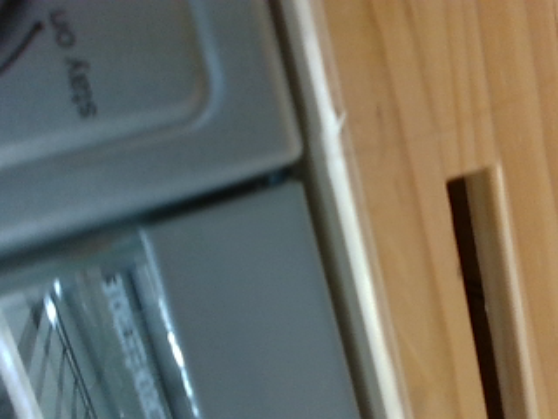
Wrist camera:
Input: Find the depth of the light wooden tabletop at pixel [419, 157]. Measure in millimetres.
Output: about 79 mm
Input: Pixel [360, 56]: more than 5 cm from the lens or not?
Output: yes
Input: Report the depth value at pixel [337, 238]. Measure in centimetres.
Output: about 7.9 cm
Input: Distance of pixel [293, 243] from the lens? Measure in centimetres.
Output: about 7.6 cm
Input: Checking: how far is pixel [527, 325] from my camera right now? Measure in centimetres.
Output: about 9.1 cm
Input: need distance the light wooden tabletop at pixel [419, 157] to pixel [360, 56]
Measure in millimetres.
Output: about 17 mm
